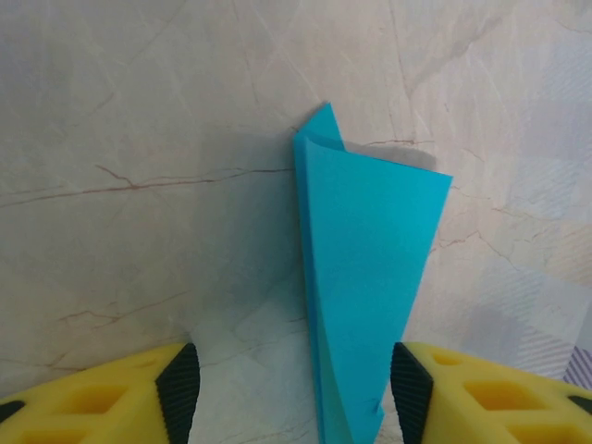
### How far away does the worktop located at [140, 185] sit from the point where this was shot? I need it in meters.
The distance between the lens and the worktop located at [140, 185] is 0.074 m.

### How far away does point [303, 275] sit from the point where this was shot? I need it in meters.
The distance between the lens and point [303, 275] is 0.112 m.

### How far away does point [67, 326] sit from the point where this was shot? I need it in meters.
The distance between the lens and point [67, 326] is 0.073 m.

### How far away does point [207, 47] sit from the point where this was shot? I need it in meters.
The distance between the lens and point [207, 47] is 0.076 m.

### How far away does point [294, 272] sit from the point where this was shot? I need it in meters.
The distance between the lens and point [294, 272] is 0.109 m.

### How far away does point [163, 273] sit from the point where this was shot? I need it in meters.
The distance between the lens and point [163, 273] is 0.083 m.

